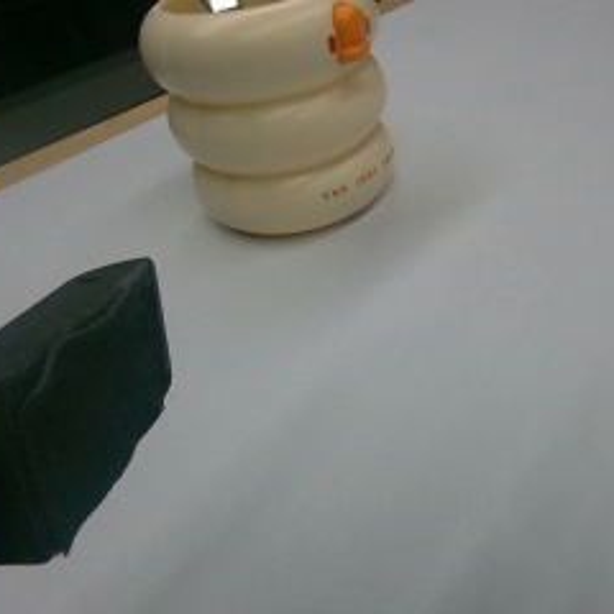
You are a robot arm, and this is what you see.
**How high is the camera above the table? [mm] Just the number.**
144

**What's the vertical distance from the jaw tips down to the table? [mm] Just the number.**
68

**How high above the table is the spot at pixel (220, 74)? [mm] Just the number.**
80

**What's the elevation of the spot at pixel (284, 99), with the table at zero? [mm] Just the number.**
66

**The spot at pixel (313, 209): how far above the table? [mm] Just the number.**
17

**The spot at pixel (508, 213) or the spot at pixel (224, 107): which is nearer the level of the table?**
spot at pixel (508, 213)

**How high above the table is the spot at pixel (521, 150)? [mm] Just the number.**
0

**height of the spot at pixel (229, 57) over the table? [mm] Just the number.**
85

